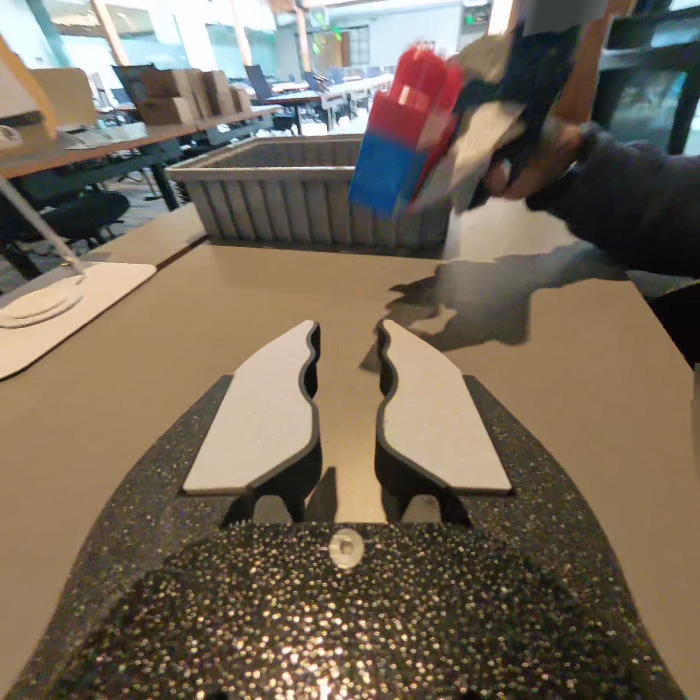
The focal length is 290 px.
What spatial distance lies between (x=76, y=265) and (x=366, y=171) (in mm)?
435

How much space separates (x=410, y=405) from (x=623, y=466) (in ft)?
0.62

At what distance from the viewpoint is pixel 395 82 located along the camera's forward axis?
15.0 centimetres

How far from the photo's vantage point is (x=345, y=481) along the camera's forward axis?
7.29 inches

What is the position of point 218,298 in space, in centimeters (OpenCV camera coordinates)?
(-15.8, -6.3, 35.4)

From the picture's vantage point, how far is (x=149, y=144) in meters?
1.73

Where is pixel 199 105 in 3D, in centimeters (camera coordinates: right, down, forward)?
(-113.5, -183.8, 221.1)

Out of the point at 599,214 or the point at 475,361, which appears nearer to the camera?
the point at 475,361

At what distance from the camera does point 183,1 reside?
192.32 inches

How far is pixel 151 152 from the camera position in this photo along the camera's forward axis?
1.71m

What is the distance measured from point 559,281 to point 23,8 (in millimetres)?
8172

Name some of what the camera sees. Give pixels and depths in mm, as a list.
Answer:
- table (227, 303): 344 mm
- grey bin (284, 204): 416 mm
- blue block (382, 178): 174 mm

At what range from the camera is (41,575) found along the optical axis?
0.519 ft

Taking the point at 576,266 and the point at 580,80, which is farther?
the point at 580,80

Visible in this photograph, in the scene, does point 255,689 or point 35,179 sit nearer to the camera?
point 255,689

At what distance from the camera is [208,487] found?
2.43 inches

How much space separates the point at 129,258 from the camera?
0.45m

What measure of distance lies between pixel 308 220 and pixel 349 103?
541.8 centimetres
